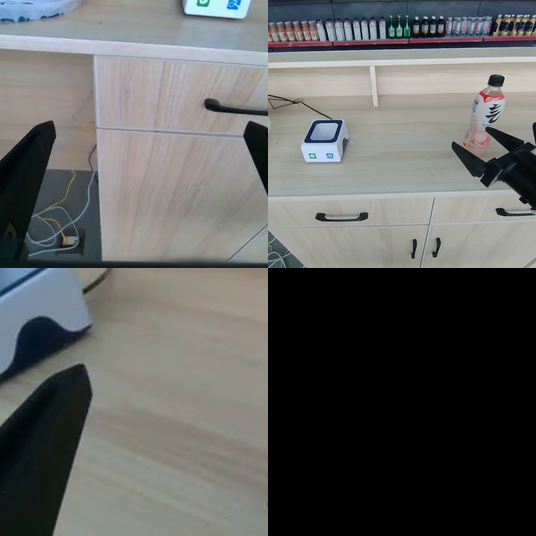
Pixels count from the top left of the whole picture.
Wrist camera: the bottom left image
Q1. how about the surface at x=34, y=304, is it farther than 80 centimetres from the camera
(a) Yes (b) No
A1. b

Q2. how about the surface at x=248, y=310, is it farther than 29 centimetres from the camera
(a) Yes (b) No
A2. a

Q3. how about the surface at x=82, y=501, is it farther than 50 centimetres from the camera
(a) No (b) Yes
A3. a

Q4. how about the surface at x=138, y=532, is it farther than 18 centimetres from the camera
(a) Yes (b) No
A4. a

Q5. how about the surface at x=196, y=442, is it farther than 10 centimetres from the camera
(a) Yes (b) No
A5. a

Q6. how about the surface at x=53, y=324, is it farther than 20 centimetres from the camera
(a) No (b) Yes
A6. b

